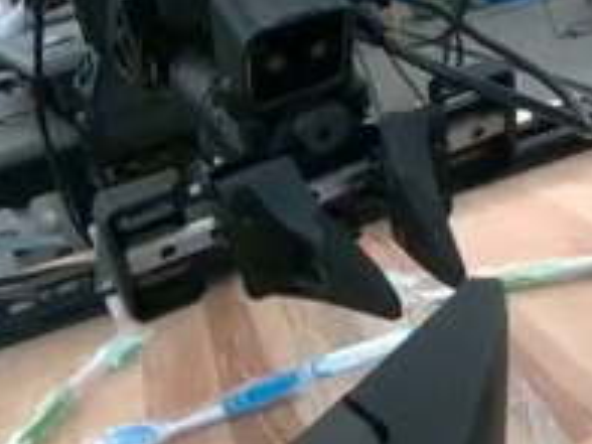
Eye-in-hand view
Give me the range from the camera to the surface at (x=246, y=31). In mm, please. Approximately 373mm.
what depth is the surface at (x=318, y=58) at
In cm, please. It's roughly 39.9cm from the lens.
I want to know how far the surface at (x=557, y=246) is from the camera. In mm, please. About 636mm from the camera.
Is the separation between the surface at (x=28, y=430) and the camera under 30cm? No
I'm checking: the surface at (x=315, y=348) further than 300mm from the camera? Yes
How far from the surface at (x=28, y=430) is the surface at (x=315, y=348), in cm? About 16.5cm.
